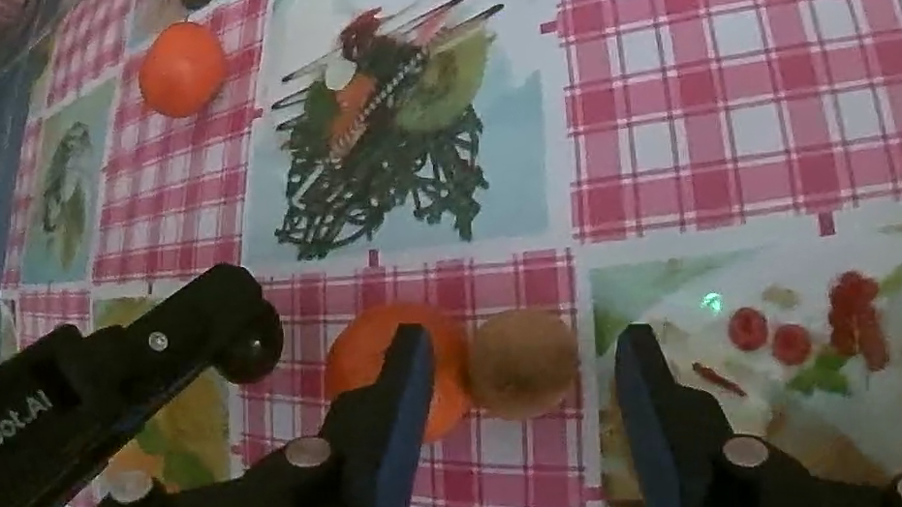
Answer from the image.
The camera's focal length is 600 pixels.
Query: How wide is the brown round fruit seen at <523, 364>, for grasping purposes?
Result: 0.9 in
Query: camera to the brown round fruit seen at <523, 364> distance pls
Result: 4.7 in
